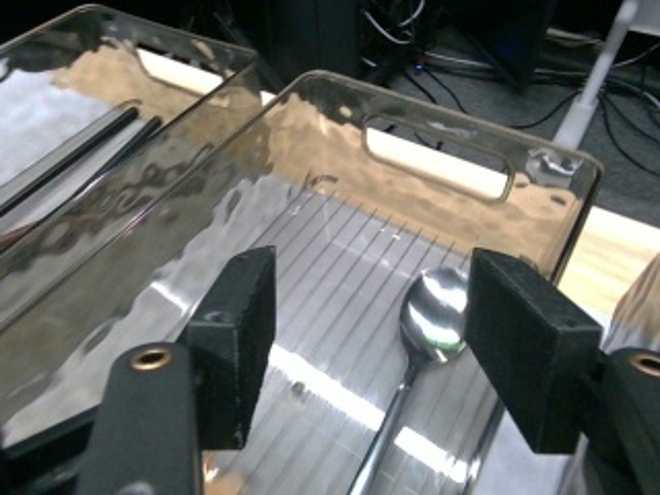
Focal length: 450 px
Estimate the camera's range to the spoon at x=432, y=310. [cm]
About 21.4 cm
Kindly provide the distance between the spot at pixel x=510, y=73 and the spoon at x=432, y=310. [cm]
About 134.6 cm
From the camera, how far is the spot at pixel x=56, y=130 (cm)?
About 32.6 cm
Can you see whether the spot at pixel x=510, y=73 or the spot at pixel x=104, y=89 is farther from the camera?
The spot at pixel x=510, y=73
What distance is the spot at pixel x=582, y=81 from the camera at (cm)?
About 148.4 cm
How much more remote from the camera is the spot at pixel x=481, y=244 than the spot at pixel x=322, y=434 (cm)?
About 5.4 cm
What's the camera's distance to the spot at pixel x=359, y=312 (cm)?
About 23.2 cm
